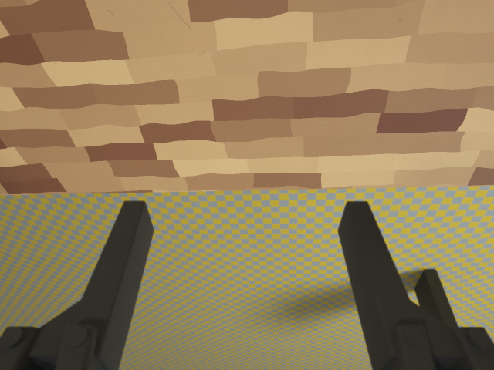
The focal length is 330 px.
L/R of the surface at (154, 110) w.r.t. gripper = Left.
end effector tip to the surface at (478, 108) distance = 18.7 cm.
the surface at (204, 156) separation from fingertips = 14.6 cm.
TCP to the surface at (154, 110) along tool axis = 12.5 cm.
